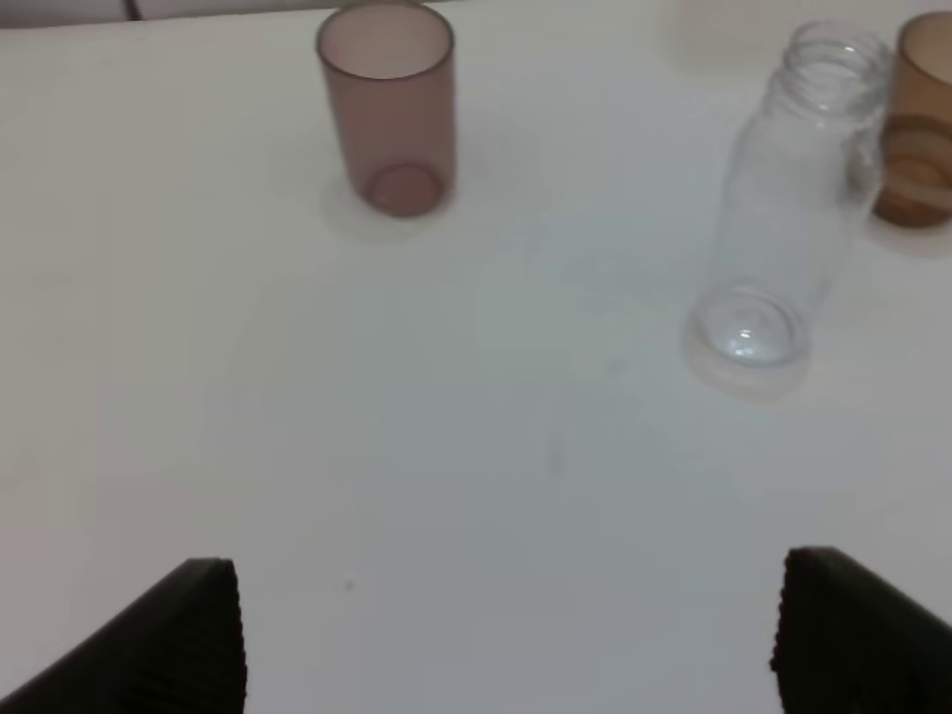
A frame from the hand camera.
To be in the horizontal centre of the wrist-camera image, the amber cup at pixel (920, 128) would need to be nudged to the left.
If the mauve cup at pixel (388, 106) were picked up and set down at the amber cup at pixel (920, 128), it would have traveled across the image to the right.
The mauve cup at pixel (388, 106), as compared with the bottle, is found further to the left in the image.
